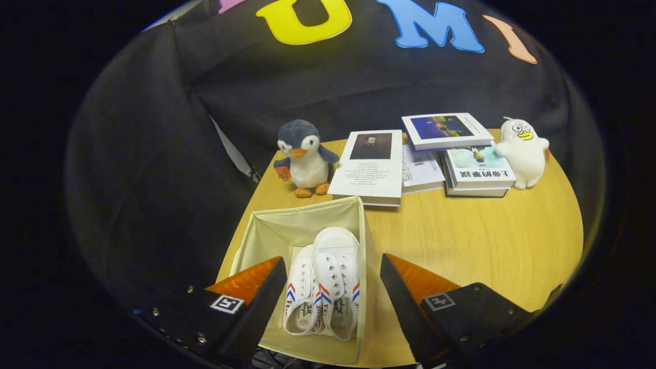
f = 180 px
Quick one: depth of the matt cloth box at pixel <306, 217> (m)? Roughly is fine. It's about 0.30 m away.
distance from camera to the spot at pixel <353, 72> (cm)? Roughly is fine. Somewhere near 55 cm.
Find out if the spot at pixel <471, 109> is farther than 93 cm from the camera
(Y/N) N
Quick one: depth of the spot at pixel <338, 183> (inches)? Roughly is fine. The camera is 17 in from the spot at pixel <338, 183>.
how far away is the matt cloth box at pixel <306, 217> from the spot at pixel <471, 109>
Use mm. Close to 771 mm.
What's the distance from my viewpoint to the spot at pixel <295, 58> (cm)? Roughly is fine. The spot at pixel <295, 58> sits about 52 cm away.
